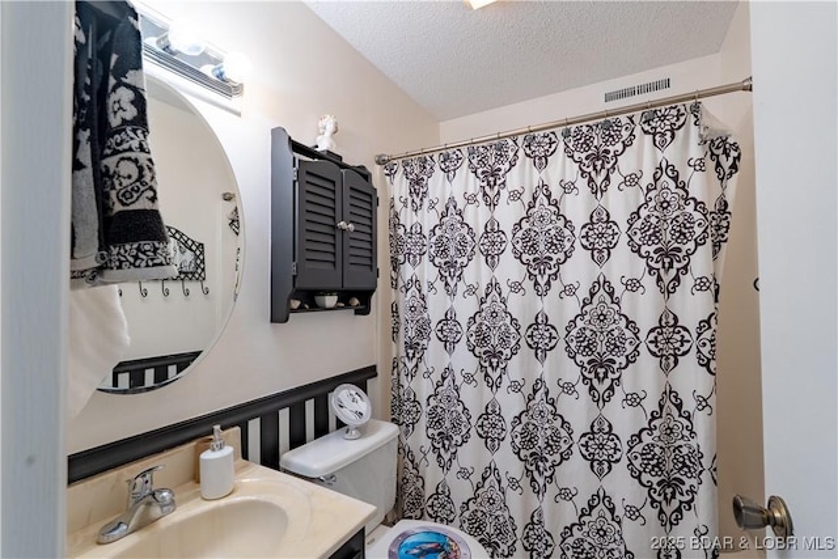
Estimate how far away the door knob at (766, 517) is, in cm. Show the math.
Edge pixels: (734, 517), (791, 517)
Physical size ≈ 8.8 cm
Apparent size = 791 − 734 = 57 px
Focal length ≈ 360 px
Depth = focal length × physical size ÷ apparent size = 360 × 8.8 ÷ 57 = 55.6 cm
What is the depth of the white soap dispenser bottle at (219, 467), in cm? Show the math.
Edge pixels: (215, 425), (217, 499)
Physical size ≈ 18.8 cm
Apparent size = √((217 − 215)² + (499 − 425)²) = 74 px
Depth = focal length × physical size ÷ apparent size = 360 × 18.8 ÷ 74 = 91.5 cm
